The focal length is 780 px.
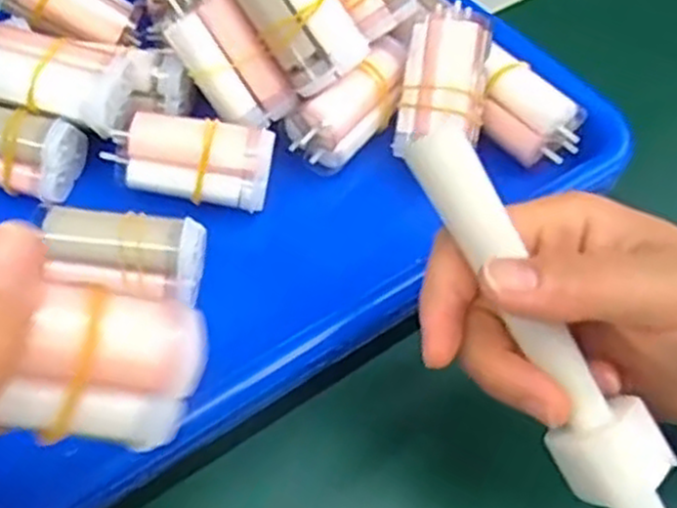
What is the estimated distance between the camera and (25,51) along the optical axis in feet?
1.032

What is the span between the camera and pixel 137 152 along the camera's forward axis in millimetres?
318

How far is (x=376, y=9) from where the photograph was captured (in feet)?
1.126

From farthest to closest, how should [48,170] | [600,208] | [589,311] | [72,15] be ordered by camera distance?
[72,15]
[48,170]
[600,208]
[589,311]

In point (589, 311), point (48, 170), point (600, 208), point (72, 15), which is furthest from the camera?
point (72, 15)

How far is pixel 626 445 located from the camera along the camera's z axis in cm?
24.2

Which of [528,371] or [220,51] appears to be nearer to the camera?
[528,371]

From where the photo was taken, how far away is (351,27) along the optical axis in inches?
13.16

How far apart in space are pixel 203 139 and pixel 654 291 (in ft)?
0.598

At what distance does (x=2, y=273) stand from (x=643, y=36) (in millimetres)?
516

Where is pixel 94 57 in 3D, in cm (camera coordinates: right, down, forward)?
(-10.4, -8.4, 31.9)

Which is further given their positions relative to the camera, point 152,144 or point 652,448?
point 152,144

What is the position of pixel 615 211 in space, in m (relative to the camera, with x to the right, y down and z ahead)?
(0.087, -0.014, 0.256)

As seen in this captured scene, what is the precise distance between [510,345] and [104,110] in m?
0.187

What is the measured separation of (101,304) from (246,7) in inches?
7.66

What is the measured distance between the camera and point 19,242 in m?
0.147

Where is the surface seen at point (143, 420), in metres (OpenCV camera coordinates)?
(-0.045, 0.038, 0.178)

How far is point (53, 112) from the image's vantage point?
12.39 inches

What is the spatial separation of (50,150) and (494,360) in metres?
0.194

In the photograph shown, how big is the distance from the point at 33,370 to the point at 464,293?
136 mm

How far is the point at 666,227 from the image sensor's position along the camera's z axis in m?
0.253

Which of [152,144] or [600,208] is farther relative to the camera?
[152,144]

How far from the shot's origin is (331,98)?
0.340 meters
